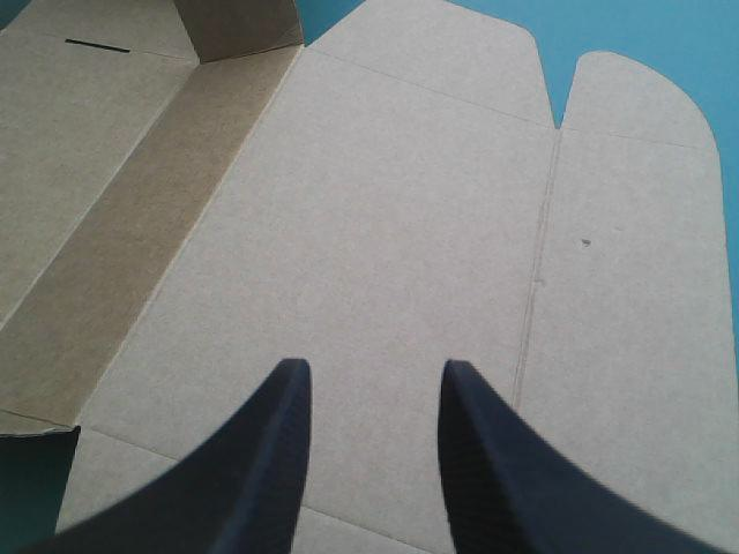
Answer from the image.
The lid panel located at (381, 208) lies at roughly 34.4 centimetres from the camera.
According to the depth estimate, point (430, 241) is 33.0 centimetres from the camera.
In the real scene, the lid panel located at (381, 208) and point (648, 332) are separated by 16.0 centimetres, point to point.
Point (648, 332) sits 29.9 centimetres from the camera.
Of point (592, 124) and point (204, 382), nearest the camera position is point (204, 382).
